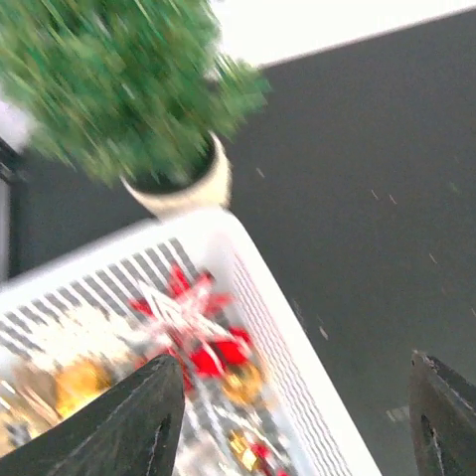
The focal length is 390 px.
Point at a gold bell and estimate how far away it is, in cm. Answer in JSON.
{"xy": [241, 380], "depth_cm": 32.4}
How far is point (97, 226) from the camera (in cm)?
44.6
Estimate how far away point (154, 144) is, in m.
0.274
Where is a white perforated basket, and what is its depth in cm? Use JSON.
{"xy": [207, 238], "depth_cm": 32.2}
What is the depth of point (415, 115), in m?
0.495
